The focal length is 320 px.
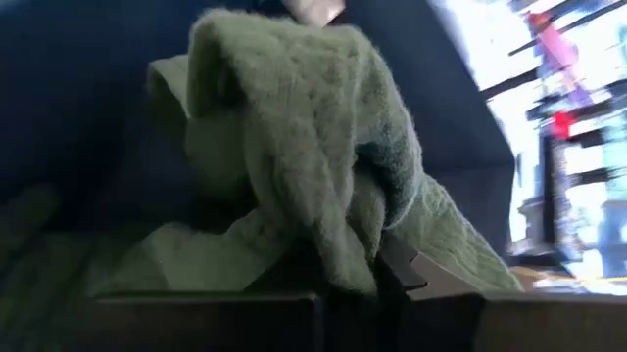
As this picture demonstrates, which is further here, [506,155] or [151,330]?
[506,155]

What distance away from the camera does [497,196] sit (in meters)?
0.277

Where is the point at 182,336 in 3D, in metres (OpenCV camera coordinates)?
(-0.014, 0.017, 0.033)

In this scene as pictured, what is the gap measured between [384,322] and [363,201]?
1.31 inches

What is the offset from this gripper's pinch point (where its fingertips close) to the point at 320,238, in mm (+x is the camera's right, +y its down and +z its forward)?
(-9, -3, -29)

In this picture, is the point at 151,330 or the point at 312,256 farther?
the point at 312,256

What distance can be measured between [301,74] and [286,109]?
0.036 ft

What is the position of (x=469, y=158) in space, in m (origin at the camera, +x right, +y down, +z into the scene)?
(0.145, -0.016, 0.292)

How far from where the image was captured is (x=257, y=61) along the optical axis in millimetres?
86

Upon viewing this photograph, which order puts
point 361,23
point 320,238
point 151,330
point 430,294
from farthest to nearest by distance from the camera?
1. point 361,23
2. point 320,238
3. point 430,294
4. point 151,330

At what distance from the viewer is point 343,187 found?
0.273 feet

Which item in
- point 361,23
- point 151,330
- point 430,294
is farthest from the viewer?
point 361,23

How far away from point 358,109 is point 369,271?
0.141 feet

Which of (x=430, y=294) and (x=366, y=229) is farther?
(x=366, y=229)

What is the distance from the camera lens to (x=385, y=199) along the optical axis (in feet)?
0.316

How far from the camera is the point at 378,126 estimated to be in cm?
8.8

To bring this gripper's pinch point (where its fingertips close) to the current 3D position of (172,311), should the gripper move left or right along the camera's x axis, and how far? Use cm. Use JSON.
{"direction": "left", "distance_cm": 2.5}

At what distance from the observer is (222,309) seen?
0.033 m

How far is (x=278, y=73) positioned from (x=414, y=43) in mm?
160

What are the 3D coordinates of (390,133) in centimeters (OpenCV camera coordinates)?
(2.2, -1.2, 8.9)

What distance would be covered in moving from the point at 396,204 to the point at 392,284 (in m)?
0.036

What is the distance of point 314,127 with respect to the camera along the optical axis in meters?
0.084

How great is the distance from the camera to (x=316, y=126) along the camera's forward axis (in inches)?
3.31

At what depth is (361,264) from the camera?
7.8 centimetres

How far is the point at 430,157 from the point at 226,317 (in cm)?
29.9

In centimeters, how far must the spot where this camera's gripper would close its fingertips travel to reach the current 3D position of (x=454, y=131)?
20.3

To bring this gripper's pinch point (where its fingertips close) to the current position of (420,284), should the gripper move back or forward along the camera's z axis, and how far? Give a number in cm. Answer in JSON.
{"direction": "back", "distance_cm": 5.0}
